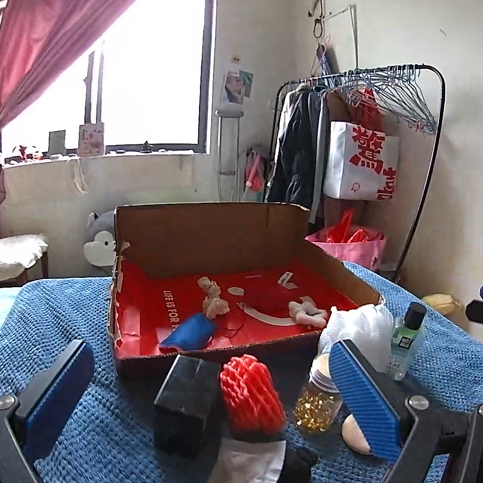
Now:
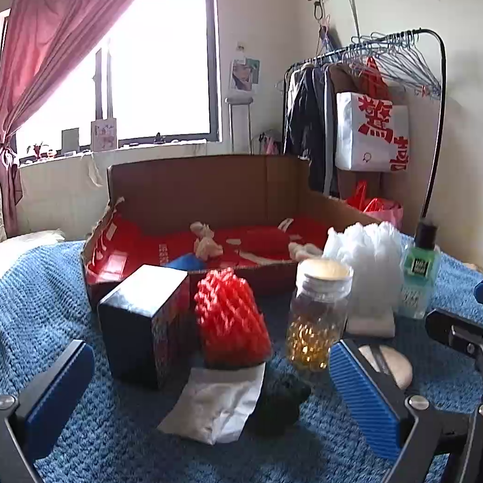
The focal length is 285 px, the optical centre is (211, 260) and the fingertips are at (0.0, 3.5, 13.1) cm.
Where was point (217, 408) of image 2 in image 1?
[250, 473]
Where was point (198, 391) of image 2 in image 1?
[232, 459]
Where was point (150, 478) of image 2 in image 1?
out of view
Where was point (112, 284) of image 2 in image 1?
[144, 363]
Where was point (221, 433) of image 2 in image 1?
out of view
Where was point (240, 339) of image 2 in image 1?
[265, 420]
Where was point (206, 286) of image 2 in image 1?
[233, 373]
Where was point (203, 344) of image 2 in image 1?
[231, 418]
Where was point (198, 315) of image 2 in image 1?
[226, 395]
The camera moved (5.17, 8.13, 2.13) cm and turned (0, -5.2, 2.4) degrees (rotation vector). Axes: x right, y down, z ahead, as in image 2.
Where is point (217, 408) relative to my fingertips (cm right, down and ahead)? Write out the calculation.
Match in image 1: (250, 473)
Lens distortion: too large to triangulate
Depth ≈ 15.5 cm
Right of the camera ≈ 0.4 cm
Down from the camera ≈ 8.8 cm
From the fingertips = (right, down, depth) - fingertips = (0.4, 8.8, 15.5) - (0.0, 3.5, 13.1) = (0.4, 5.3, 2.4) cm
Between the fingers? no
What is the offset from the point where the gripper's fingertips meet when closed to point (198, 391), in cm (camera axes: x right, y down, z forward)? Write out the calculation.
Match in image 1: (232, 459)
Lens distortion: too large to triangulate
Depth ≈ 17.6 cm
Right of the camera ≈ -0.8 cm
Down from the camera ≈ 8.7 cm
From the fingertips = (right, down, depth) - fingertips = (-0.8, 8.7, 17.6) - (0.0, 3.5, 13.1) = (-0.8, 5.2, 4.5) cm
Between the fingers? no
